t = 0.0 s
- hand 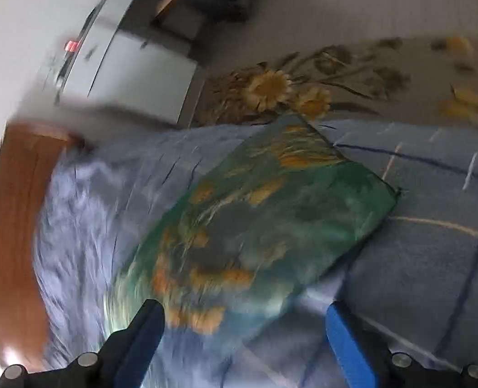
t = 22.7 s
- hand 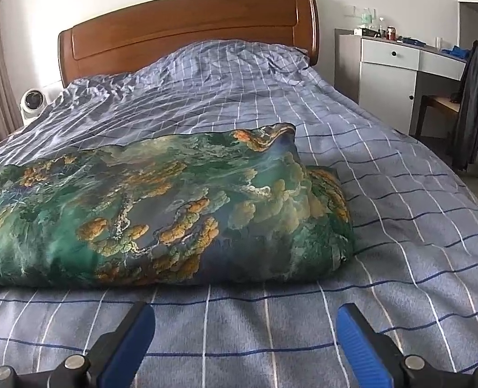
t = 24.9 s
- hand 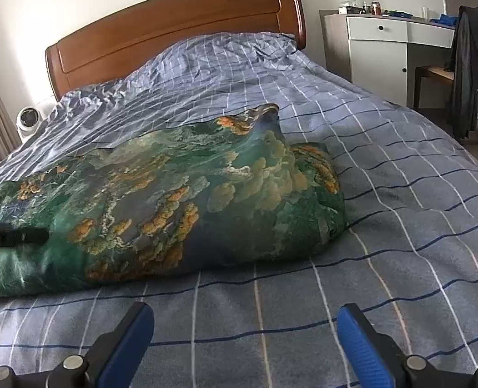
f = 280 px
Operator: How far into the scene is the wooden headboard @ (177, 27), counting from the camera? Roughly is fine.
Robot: Around 5 feet
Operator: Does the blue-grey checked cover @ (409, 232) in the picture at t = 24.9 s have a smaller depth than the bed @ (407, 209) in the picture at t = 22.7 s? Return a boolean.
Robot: True
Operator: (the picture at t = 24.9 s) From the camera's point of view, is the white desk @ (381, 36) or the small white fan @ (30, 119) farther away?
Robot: The small white fan
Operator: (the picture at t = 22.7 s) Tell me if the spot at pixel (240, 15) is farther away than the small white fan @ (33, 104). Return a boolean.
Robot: False
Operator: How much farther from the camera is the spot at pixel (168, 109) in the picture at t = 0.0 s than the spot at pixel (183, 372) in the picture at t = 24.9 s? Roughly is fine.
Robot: 5 feet
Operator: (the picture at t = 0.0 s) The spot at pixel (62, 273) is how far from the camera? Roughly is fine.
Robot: Around 4 feet
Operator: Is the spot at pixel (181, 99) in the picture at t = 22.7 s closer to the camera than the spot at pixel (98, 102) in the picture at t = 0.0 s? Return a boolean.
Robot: True
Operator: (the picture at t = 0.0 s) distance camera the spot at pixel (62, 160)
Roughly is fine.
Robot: Around 5 feet
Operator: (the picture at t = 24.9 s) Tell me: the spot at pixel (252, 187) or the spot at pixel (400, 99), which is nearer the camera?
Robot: The spot at pixel (252, 187)
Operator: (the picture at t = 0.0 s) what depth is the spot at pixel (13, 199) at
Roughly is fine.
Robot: Around 5 feet
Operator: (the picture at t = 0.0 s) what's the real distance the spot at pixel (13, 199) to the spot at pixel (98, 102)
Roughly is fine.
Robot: Around 3 feet
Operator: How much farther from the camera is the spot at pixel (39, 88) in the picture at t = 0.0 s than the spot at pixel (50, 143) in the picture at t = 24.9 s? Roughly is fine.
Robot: 2 feet
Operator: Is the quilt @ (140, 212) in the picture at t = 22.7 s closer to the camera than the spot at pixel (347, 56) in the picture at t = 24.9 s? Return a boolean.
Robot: True
